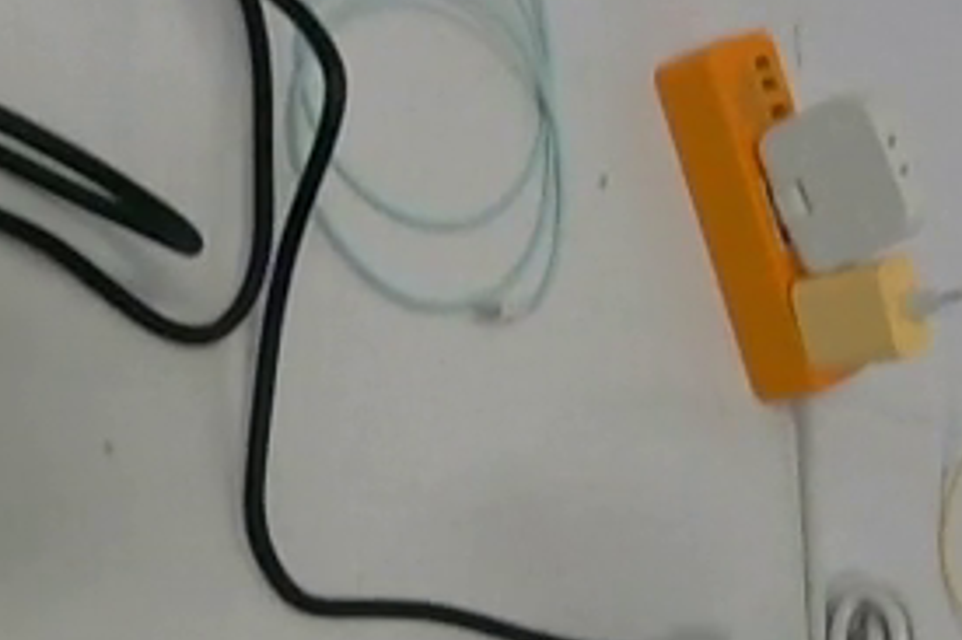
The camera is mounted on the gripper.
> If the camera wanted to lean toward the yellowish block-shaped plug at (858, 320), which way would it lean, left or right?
Right.
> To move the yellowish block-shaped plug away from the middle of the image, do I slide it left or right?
Right.
